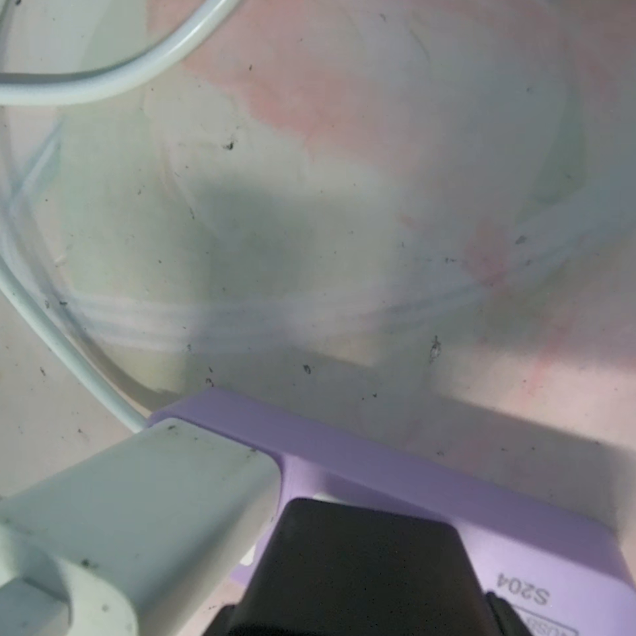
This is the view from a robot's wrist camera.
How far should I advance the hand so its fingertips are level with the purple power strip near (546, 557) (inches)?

In the pointing direction, the distance still to close between the jaws and the purple power strip near (546, 557) is 1.0 in.

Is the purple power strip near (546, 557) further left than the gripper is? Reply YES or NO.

NO

